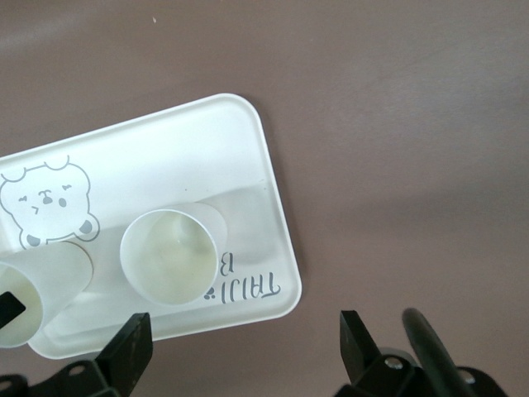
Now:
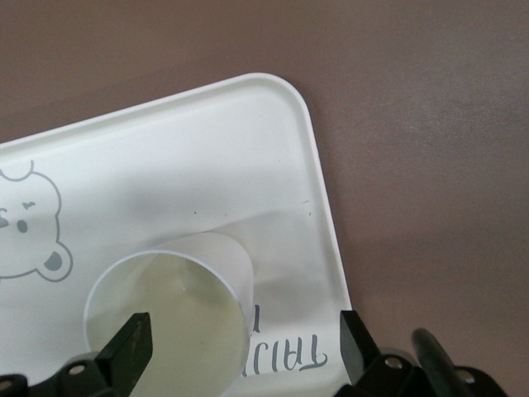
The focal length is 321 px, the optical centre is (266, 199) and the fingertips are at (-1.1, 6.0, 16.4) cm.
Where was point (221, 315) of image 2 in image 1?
[206, 259]
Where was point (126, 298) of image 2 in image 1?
[141, 249]
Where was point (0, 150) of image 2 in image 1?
[45, 148]
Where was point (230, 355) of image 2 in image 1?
[213, 288]
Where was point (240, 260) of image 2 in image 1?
[218, 222]
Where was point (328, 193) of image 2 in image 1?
[275, 175]
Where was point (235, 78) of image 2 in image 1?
[208, 97]
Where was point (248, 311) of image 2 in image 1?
[225, 257]
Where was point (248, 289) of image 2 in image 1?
[224, 242]
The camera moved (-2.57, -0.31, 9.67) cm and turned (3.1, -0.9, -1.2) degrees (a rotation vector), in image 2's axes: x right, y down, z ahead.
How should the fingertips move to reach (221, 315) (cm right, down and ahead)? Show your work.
Same point in image 1: (206, 259)
Lens distortion: small
Without the rotation = (206, 259) rotated by (-3.1, 0.9, 1.2) degrees = (209, 276)
Disparity in y = 276 - 315 = -39 px
Pixels from centre = 276 - 199 = 77 px
Depth = (focal length · move down - pixels from centre · move ahead) / disparity = (321 · (-0.31) - 77 · 9.67) / (-39) = (-99.51 - 744.59) / (-39) = -844.1 / (-39) = 21.6 cm
Right of the camera = (x - centre x) · depth / focal length = (221 - 266) · 21.6 / 321 = -3.0 cm
Down from the camera = (y - centre y) · depth / focal length = (315 - 199) · 21.6 / 321 = 7.8 cm
From the fingertips = (right, down, depth) - fingertips = (-3.0, 7.8, 21.6) - (-1.1, 6.0, 16.4) = (-1.9, 1.8, 5.2) cm
Would closing now pinch that exact spot? no
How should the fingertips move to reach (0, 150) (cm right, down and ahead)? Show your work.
Same point in image 1: (45, 148)
Lens distortion: small
Without the rotation = (45, 148) rotated by (-3.1, 0.9, 1.2) degrees = (55, 162)
Disparity in x = 55 - 0 = 55 px
Pixels from centre = 55 - 266 = -211 px
Depth = (focal length · move right - pixels from centre · move ahead) / disparity = (321 · (-2.57) - (-211) · 9.67) / 55 = (-824.97 - (-2040.37)) / 55 = 1215.4 / 55 = 22.1 cm
Right of the camera ≈ -18.5 cm
Down from the camera ≈ -3.5 cm
From the fingertips = (right, down, depth) - fingertips = (-18.5, -3.5, 22.1) - (-1.1, 6.0, 16.4) = (-17.4, -9.5, 5.7) cm
Would closing now pinch that exact spot? no
